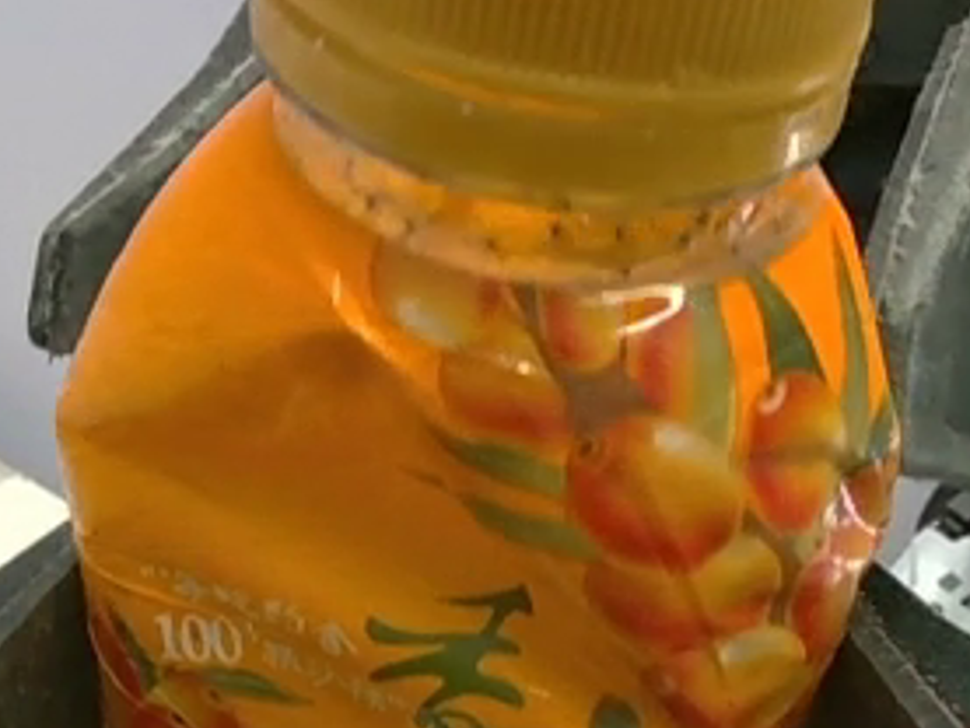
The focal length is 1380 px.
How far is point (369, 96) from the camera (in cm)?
8.7
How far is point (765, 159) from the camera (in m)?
0.090
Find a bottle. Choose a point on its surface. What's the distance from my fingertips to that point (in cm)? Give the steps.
Where the fingertips would meet: at (453, 544), depth ≈ 14.9 cm
Bottle: at (477, 414), depth ≈ 9.1 cm
Ahead = object depth - fingertip depth = 9.1 - 14.9 = -5.8 cm
Right of the fingertips ≈ 0.4 cm
Down from the fingertips ≈ -1.6 cm
Straight-line distance = √(ahead² + right² + down²) = √((-5.8)² + 0.4² + (-1.6)²) = 6.0 cm
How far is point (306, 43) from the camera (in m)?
0.089
